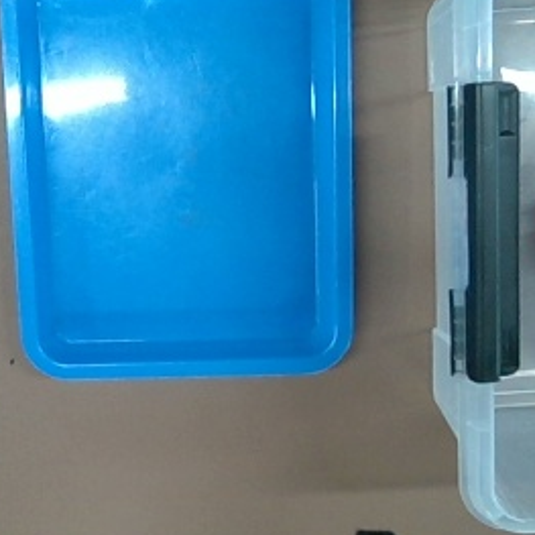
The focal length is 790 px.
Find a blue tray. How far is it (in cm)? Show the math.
Pixel: (175, 72)
Edges: (11, 164), (351, 154)
Size in pixels = √((351 − 11)² + (164 − 154)²) = 340 px
True size ≈ 26.5 cm
Distance from the camera = focal length × true size ÷ size in pixels = 790 × 26.5 ÷ 340 = 61.6 cm
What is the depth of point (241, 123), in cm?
63.1
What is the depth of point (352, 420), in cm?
66.5
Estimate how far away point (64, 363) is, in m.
0.644
